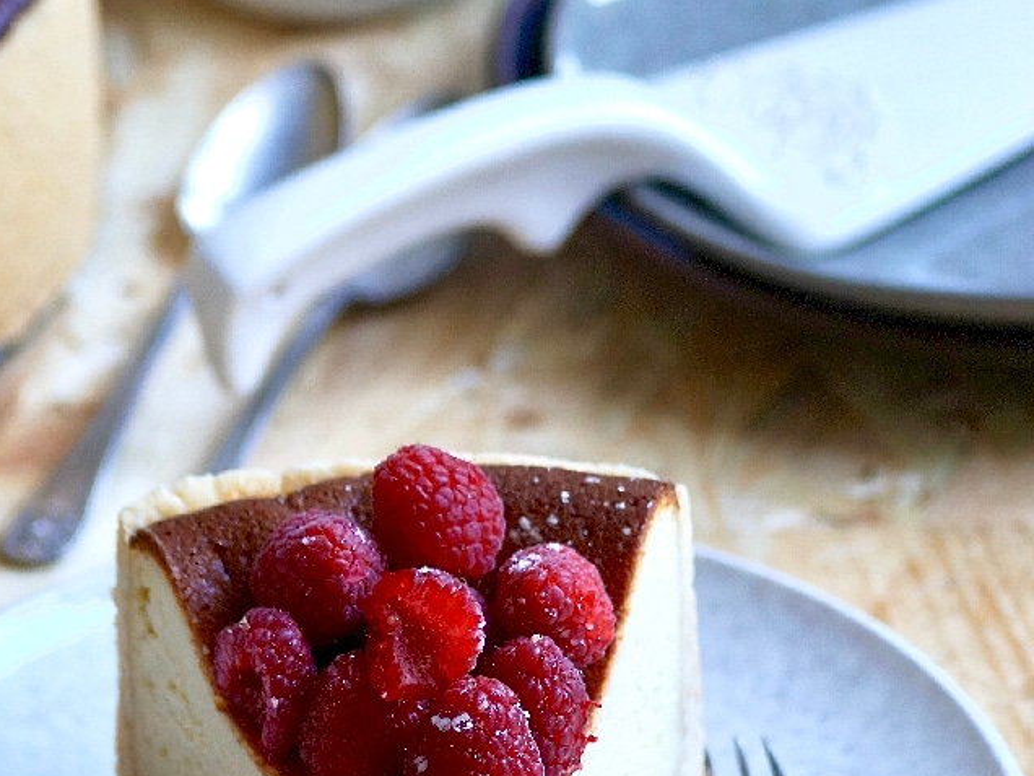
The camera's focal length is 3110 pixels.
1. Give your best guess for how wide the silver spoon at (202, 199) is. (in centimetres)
The real width of the silver spoon at (202, 199) is roughly 3.4 cm.
